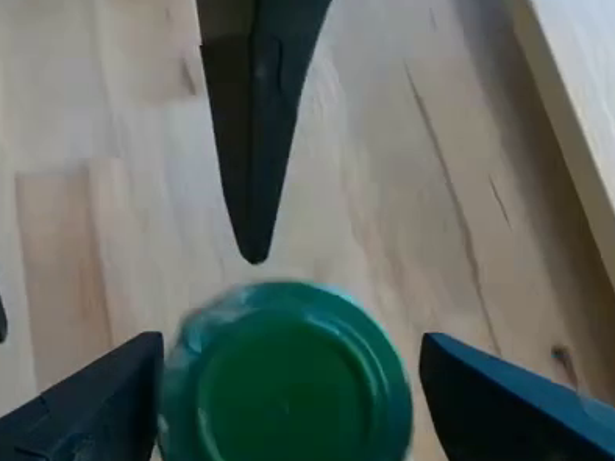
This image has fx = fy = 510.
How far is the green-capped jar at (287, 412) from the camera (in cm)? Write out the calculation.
Physical size ≈ 4.4 cm
Endpoints: (156, 412), (412, 412)
Size in the image = 412 - 156 = 256 px
Distance = focal length × physical size / size in the image = 510 × 4.4 / 256 = 8.8 cm
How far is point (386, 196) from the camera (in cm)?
21.1
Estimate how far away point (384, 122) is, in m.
0.219
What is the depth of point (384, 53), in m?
0.227
